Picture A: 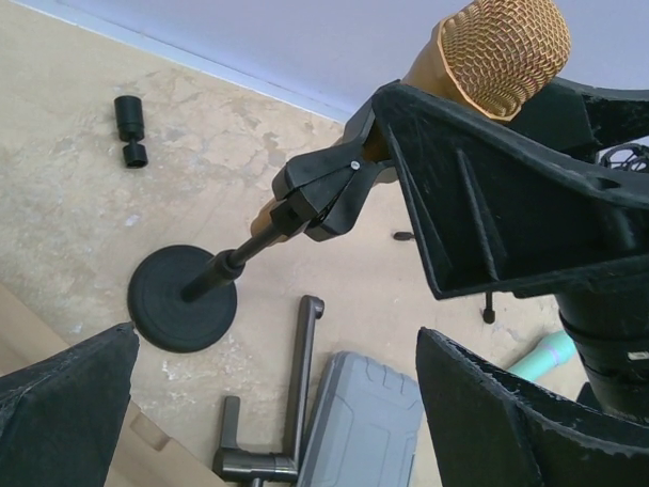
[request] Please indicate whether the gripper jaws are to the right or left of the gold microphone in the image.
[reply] left
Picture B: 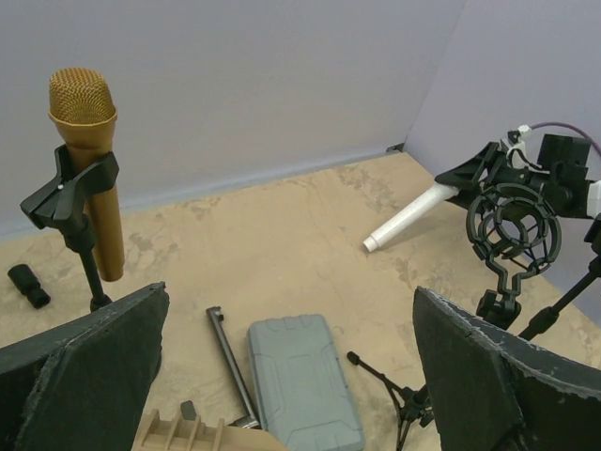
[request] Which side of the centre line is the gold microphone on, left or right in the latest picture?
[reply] left
